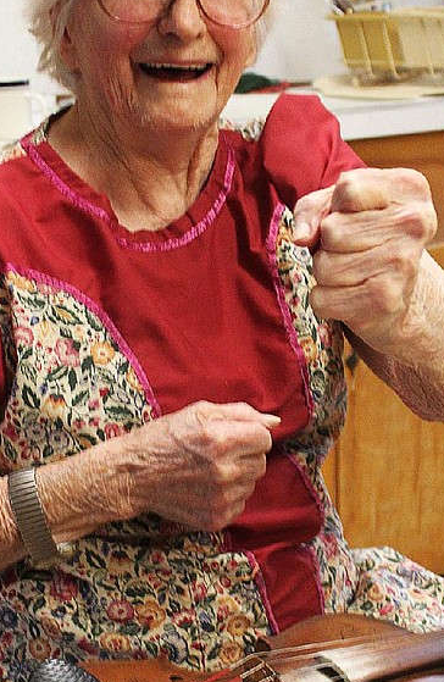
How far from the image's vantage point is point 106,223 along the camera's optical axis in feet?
4.06

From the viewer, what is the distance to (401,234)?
1117 mm

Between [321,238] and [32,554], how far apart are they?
37cm

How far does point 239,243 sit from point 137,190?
0.12m

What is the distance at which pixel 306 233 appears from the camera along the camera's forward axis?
108 cm

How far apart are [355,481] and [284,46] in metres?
1.17

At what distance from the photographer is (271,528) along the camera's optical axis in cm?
126

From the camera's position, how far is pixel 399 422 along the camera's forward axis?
2525mm

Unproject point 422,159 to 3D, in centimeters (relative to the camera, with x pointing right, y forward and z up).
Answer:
(38, 247, 34)

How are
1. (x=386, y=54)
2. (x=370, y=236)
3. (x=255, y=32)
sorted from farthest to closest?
(x=386, y=54), (x=255, y=32), (x=370, y=236)

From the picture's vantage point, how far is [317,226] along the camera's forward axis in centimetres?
110

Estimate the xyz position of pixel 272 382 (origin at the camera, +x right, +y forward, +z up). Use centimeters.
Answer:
(5, 127, -4)

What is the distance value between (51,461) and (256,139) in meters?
0.43

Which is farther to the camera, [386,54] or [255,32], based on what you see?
[386,54]

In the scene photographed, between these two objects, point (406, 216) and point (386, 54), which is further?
point (386, 54)

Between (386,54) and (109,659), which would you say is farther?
(386,54)

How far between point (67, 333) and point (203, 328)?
0.14 meters

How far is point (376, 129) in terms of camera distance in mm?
2367

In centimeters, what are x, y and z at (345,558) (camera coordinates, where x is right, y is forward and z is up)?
(13, 135, -23)

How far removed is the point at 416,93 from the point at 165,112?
1.44 meters

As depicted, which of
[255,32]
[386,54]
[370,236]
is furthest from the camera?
[386,54]

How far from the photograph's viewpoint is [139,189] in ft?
4.22

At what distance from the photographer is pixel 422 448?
8.49 feet
